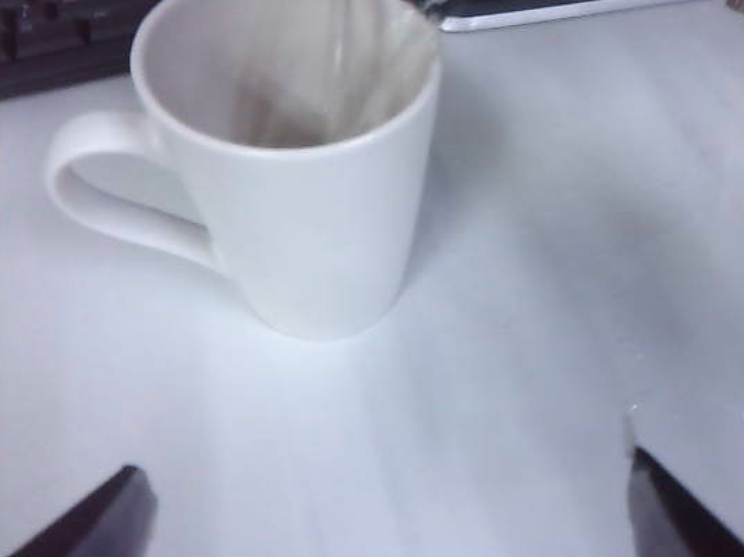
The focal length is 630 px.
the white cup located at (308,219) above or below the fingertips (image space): above
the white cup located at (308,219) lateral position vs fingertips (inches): left 1.2
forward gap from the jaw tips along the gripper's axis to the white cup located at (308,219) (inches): 3.7
